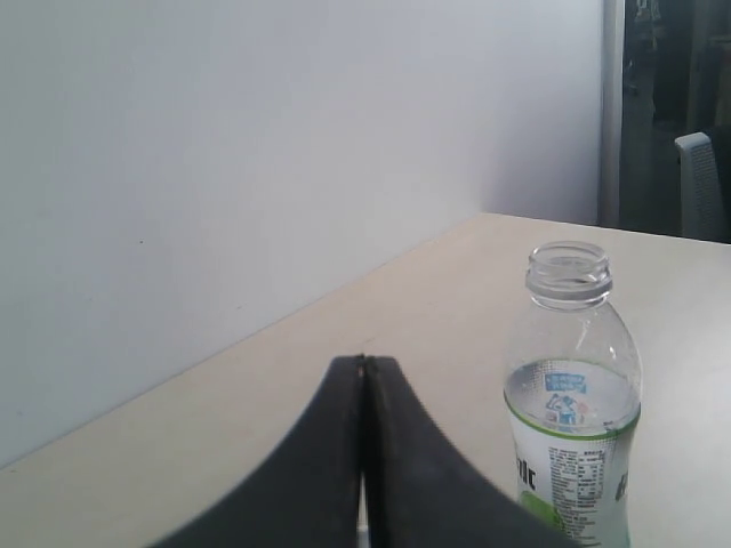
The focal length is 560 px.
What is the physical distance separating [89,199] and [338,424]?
0.540 m

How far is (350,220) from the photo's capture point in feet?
2.687

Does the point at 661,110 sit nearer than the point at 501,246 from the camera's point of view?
No

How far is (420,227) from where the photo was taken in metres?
0.945

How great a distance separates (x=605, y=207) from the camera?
1447mm

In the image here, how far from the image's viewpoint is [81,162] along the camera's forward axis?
0.542m

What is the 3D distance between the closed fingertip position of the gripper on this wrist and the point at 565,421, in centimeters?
19.6

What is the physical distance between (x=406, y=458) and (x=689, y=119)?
1.967m

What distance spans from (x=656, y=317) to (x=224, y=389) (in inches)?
19.49

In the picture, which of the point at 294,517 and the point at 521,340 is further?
the point at 521,340

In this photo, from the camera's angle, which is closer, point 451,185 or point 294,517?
point 294,517

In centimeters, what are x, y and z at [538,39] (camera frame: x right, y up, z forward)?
(33.7, 40.3, 109.1)

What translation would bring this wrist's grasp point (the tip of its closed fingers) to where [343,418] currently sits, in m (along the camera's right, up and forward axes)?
(-0.005, 0.005, -0.030)

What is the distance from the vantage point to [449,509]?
0.066 meters

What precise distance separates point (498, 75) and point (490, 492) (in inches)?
40.78

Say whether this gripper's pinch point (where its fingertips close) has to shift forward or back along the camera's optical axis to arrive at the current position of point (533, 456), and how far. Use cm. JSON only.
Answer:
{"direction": "forward", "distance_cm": 17.7}

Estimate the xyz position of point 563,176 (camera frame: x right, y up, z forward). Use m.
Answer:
(0.457, 0.165, 1.289)

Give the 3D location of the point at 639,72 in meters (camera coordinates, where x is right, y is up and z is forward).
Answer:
(0.678, 0.433, 1.397)

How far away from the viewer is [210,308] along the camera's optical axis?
2.217 ft

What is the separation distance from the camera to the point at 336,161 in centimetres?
77.9

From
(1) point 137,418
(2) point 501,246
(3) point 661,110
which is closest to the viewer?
(1) point 137,418

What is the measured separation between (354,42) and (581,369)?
0.602 meters

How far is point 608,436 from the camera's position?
0.913 feet

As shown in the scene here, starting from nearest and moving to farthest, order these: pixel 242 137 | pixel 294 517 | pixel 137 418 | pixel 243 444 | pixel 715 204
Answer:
pixel 294 517
pixel 243 444
pixel 137 418
pixel 242 137
pixel 715 204

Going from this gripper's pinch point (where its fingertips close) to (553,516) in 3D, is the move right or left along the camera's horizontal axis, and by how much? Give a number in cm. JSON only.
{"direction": "right", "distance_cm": 10.1}

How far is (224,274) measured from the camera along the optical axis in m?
0.680

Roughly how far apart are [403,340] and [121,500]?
1.091 ft
